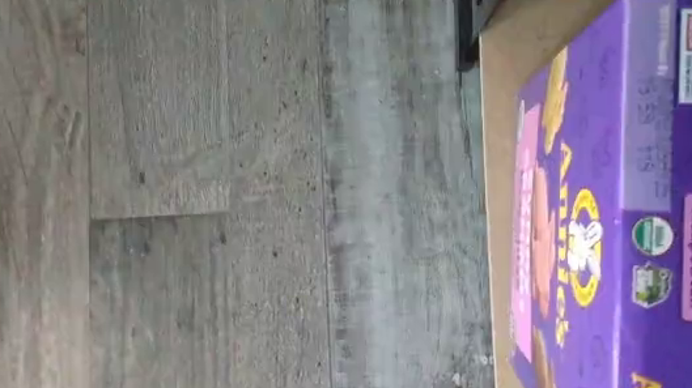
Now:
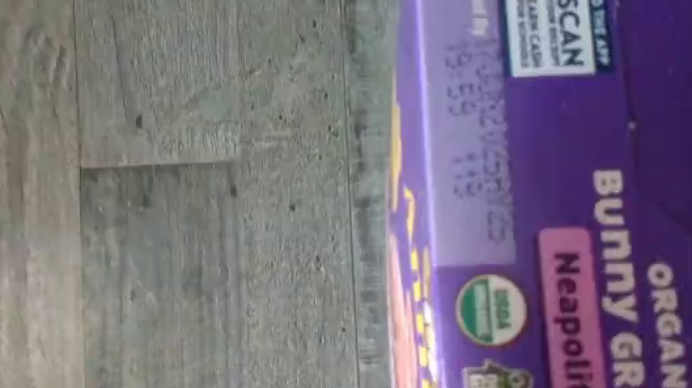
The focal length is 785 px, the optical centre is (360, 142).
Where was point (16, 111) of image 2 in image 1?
[36, 169]
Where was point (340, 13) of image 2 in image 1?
[318, 83]
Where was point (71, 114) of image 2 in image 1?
[83, 171]
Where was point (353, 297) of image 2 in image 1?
[328, 334]
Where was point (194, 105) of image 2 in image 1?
[190, 163]
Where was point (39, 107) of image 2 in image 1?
[56, 166]
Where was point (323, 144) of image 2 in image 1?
[303, 197]
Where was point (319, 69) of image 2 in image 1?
[300, 132]
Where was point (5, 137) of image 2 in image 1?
[26, 192]
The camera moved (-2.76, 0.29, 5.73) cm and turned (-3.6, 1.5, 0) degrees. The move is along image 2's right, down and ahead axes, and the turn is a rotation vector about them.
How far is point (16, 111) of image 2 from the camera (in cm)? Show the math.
In image 1: (36, 169)
Lens distortion: small
With the camera's turn undone = (36, 169) rotated by (3.6, -1.5, 0) degrees = (12, 120)
Shift in y = 120 − 111 = 9 px, too small to triangulate
Depth by eye ≈ 41.8 cm
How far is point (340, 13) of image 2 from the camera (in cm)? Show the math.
In image 1: (318, 83)
Lens distortion: small
With the camera's turn undone = (318, 83) rotated by (3.6, -1.5, 0) degrees = (297, 33)
Shift in x = 297 − 340 = -43 px
Pixels from centre = 297 − 360 = -63 px
Depth = (focal length × move right − pixels from centre × move ahead) / shift = (785 × (-2.76) − (-63) × 5.73) / (-43) = (-2166.6 − (-360.99)) / (-43) = -1805.61 / (-43) = 42.0 cm
